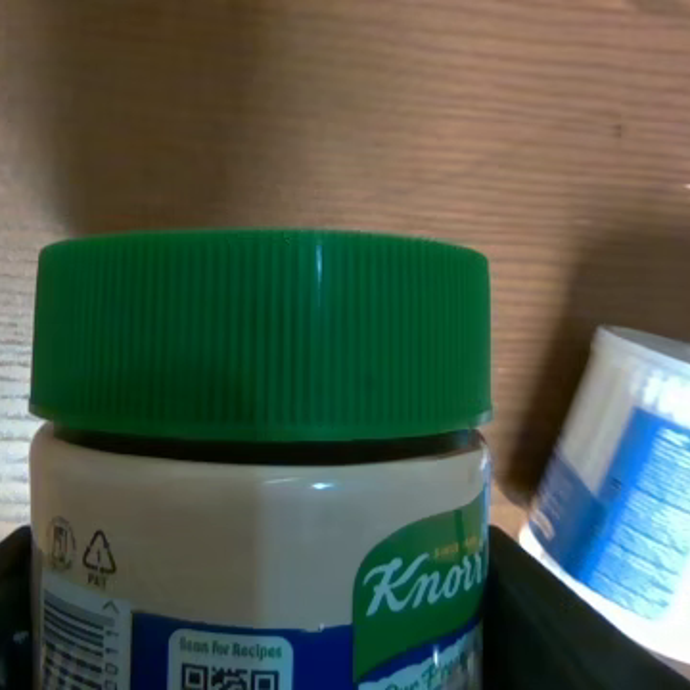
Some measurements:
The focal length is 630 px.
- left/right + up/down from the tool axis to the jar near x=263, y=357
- Right by 0.1 inches, then up by 1.7 inches.
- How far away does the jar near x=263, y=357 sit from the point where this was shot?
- 2.5 inches.
